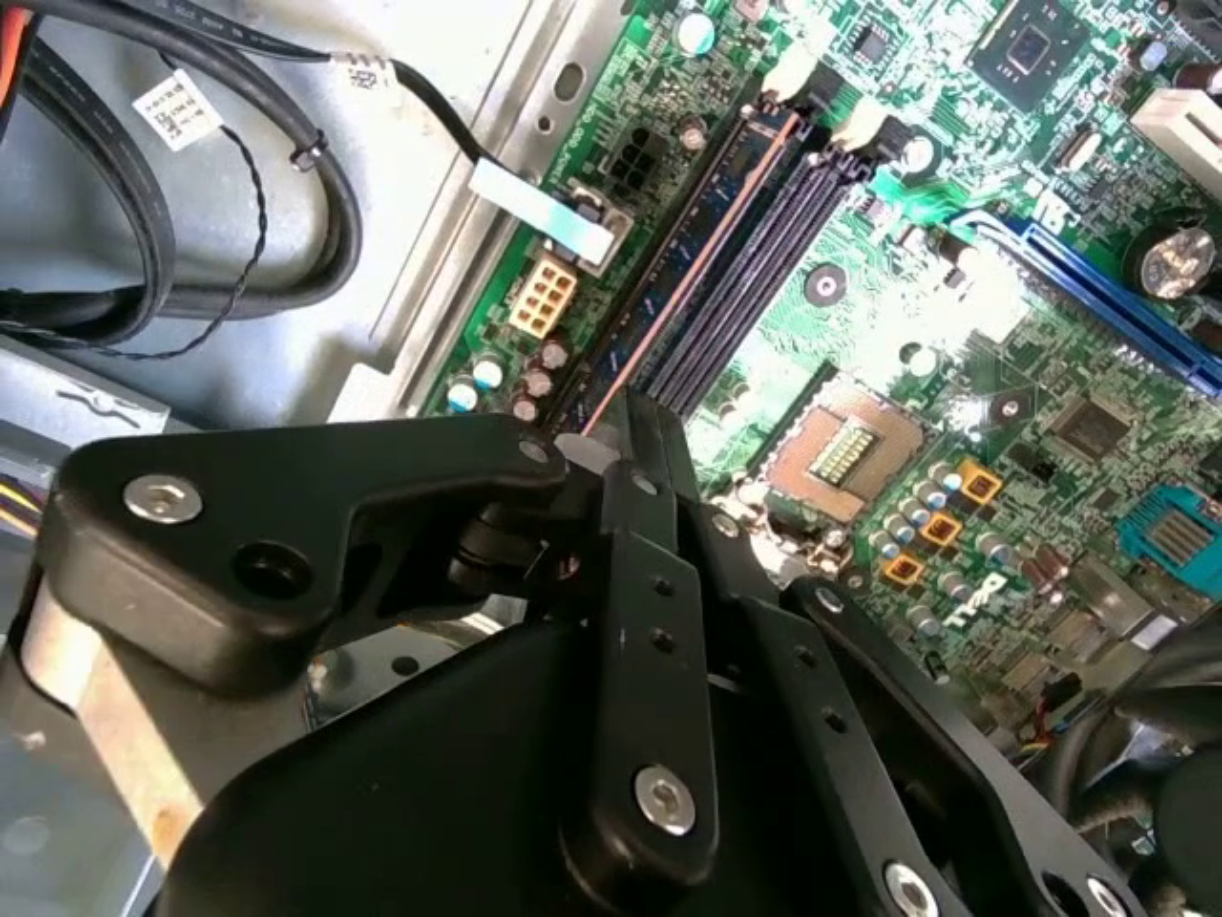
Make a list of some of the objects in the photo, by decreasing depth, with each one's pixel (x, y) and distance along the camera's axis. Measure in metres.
- green motherboard: [980, 404], 0.229 m
- black cable: [1190, 658], 0.210 m
- black cable: [340, 249], 0.199 m
- black cable: [272, 46], 0.165 m
- black cable: [50, 83], 0.149 m

